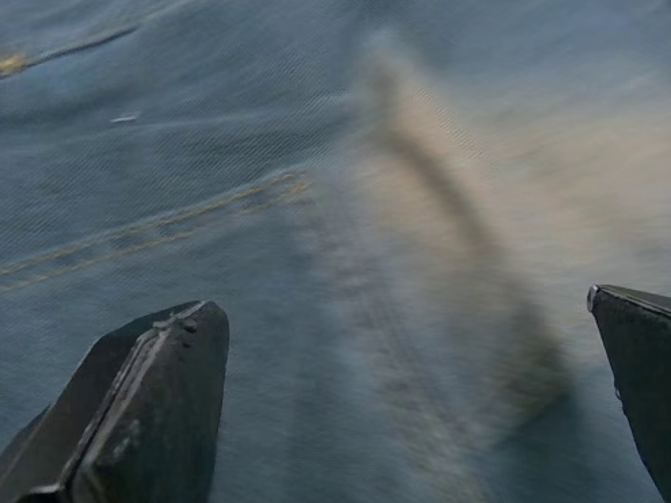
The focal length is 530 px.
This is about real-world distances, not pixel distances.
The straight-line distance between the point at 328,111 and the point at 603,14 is 11.7 centimeters.
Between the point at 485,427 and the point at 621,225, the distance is 6.7 centimeters.
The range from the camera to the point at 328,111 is 15.2 centimeters.
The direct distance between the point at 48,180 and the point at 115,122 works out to 2.5 centimeters.
